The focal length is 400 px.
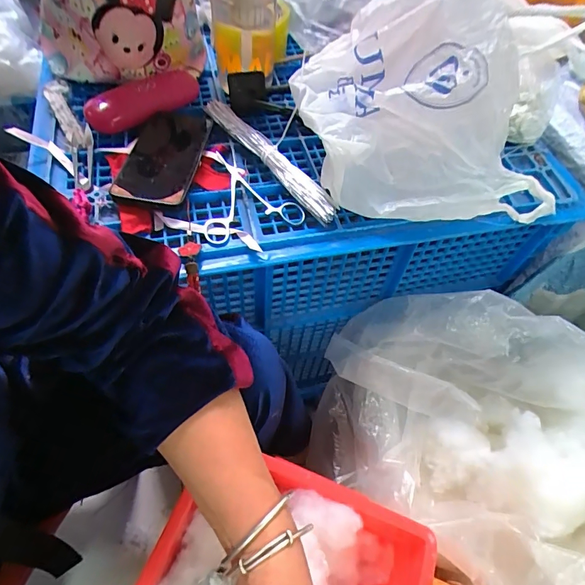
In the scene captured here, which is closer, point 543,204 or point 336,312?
point 543,204

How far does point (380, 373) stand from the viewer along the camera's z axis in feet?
1.60

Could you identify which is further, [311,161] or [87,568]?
[87,568]

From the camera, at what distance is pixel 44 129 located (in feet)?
1.65

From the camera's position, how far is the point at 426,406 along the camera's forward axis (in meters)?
0.51

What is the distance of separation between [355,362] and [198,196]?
0.27 meters

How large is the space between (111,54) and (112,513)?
73.3 centimetres

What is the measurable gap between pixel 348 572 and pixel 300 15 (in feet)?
2.23

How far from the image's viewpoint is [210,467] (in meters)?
0.28

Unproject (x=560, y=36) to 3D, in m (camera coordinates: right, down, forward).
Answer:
(0.305, -0.291, 0.457)

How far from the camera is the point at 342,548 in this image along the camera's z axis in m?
0.38

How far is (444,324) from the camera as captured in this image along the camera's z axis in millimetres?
468

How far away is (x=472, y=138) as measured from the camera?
1.356 ft

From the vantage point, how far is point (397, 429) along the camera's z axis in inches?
19.63

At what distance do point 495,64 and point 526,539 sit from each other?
49.2 cm

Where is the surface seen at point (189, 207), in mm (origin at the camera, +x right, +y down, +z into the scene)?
(-114, -94, 445)

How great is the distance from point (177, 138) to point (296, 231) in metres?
0.29

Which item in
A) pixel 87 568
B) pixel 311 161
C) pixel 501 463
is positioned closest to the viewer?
pixel 501 463

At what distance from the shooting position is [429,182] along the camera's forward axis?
0.44 m

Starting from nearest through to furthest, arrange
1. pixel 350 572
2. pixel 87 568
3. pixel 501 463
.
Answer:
1. pixel 350 572
2. pixel 501 463
3. pixel 87 568

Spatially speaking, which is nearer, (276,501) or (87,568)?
(276,501)

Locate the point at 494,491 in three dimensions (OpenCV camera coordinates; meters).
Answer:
(0.240, 0.236, 0.476)

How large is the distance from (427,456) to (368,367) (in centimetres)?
15.2
